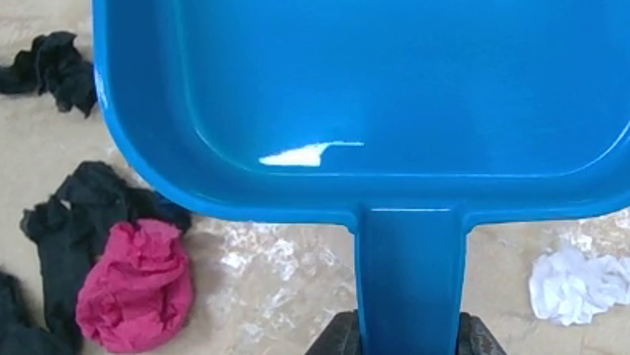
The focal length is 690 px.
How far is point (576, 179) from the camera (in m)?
0.139
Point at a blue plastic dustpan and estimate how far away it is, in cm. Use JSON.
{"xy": [412, 38], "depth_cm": 13.7}
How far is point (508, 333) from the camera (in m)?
0.338
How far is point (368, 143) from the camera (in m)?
0.141
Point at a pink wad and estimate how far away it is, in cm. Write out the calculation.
Pixel: (136, 293)
Edge pixels: (110, 350), (173, 225)
Size in pixels = √((173 − 110)² + (350 − 225)²) = 140 px
Actual size ≈ 6.9 cm
Depth = focal length × actual size / size in pixels = 690 × 6.9 / 140 = 34.0 cm
